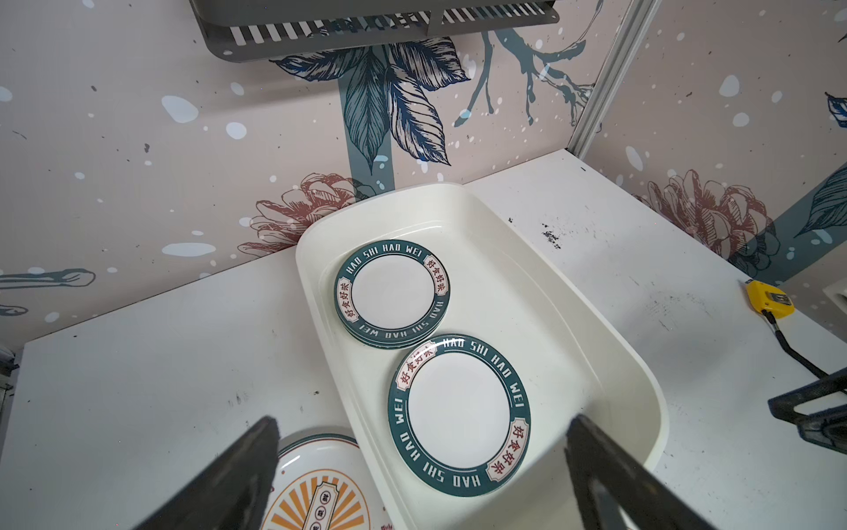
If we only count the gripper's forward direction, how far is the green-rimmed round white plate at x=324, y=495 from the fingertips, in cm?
12.0 cm
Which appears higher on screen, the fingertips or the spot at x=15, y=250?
the spot at x=15, y=250
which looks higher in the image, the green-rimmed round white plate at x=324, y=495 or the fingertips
the fingertips
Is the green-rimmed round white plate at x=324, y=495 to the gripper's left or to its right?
left
